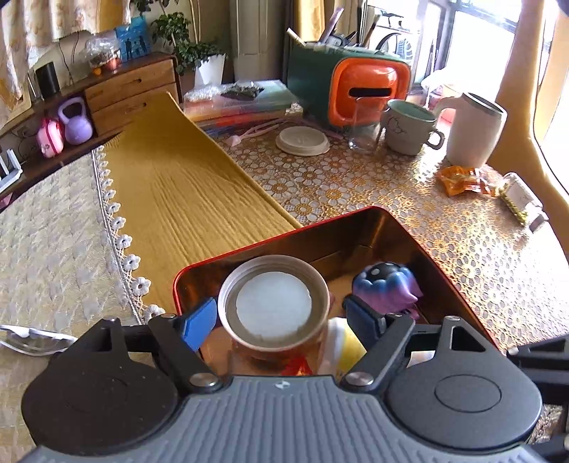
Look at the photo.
The surface at x=434, y=175 or the surface at x=123, y=48: which one is nearer the camera? Format: JSON -> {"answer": "surface at x=434, y=175"}
The surface at x=168, y=289 or the surface at x=89, y=234: which one is nearer the camera? Format: JSON -> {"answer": "surface at x=168, y=289"}
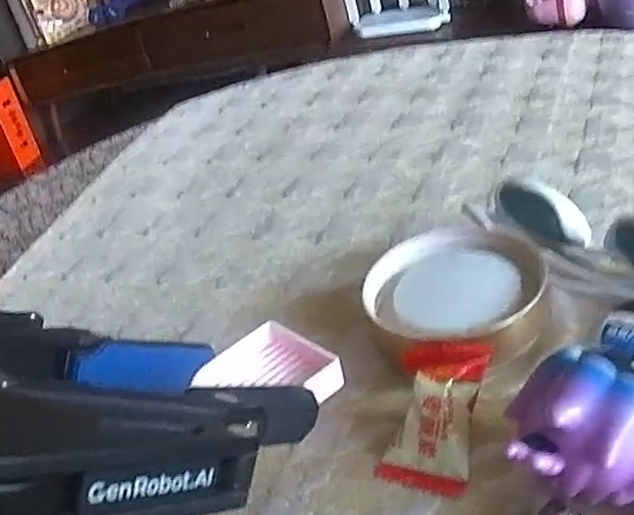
The surface at x=531, y=337 or the surface at x=275, y=175: which one is nearer the camera? Format: JSON -> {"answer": "surface at x=531, y=337"}
The surface at x=407, y=102 or the surface at x=575, y=251: which one is nearer the camera? Format: JSON -> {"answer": "surface at x=575, y=251"}
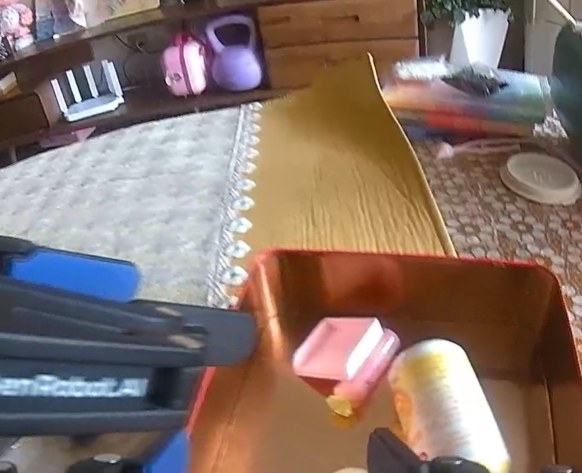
The surface at x=534, y=20 or the surface at x=316, y=440: which one is nearer the camera? Format: JSON -> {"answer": "surface at x=316, y=440"}
The surface at x=13, y=447 or the surface at x=567, y=285: which one is nearer the camera? Format: JSON -> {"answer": "surface at x=13, y=447"}
